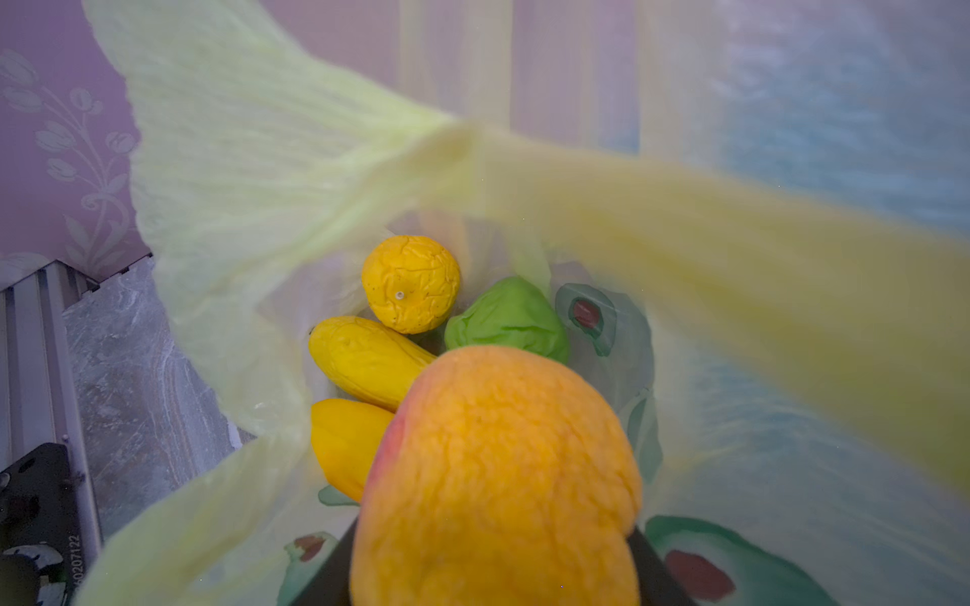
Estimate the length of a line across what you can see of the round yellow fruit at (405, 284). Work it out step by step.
Actual size ≈ 4.8 cm
Edges: (365, 291), (460, 275)
Size in pixels = √((460 − 365)² + (291 − 275)²) = 96 px
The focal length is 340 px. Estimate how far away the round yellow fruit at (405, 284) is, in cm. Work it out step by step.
Depth = focal length × actual size / size in pixels = 340 × 4.8 / 96 = 17.0 cm
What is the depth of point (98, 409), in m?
0.275
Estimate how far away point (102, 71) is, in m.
0.311
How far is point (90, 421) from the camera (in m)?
0.270
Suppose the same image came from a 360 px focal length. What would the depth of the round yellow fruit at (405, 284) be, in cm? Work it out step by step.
Depth = focal length × actual size / size in pixels = 360 × 4.8 / 96 = 18.0 cm
